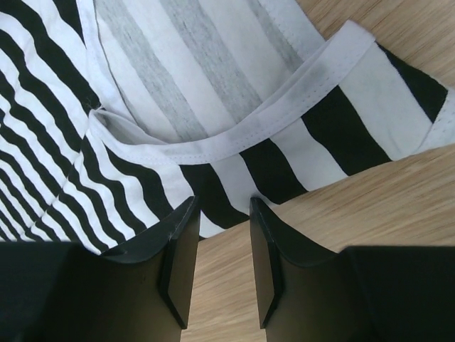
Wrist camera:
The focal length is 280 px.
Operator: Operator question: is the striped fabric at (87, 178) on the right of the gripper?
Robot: No.
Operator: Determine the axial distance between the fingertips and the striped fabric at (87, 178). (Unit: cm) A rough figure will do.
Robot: 5 centimeters.
